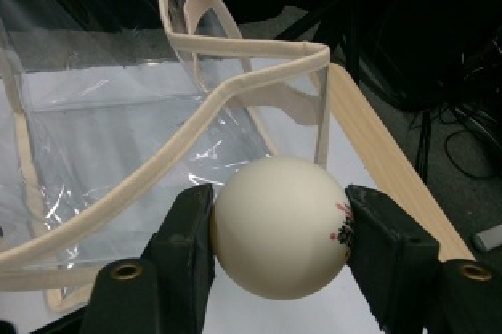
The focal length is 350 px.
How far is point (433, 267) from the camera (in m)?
0.07
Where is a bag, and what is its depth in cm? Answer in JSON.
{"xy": [61, 146], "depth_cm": 33.8}
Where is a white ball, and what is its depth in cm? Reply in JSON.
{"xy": [281, 230], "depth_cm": 8.3}
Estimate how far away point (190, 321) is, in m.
0.08
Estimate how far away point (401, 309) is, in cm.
7.5
